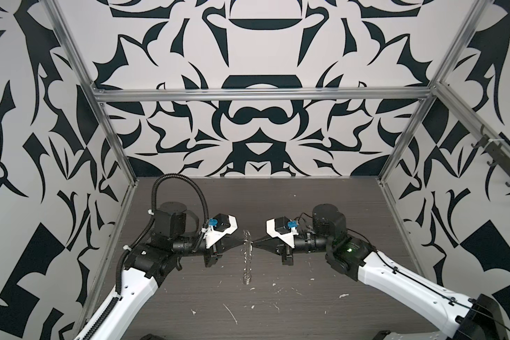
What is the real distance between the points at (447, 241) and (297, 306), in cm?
54.5
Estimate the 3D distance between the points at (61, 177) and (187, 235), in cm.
51.1
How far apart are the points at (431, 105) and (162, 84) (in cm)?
96.9
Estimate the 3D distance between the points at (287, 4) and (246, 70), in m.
0.216
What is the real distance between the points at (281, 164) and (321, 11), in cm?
59.0
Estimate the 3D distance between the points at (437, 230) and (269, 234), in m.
0.718
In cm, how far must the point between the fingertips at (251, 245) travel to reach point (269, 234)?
10.2
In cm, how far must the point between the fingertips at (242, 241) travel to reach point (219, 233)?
12.1
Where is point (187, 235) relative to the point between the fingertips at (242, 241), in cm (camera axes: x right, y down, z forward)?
-12.4, -2.3, -7.5
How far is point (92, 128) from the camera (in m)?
0.990
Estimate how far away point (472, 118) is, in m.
0.768
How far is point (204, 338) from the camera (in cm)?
80.7
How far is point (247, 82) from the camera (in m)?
0.933
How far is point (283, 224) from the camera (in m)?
0.558
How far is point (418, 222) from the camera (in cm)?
103.7
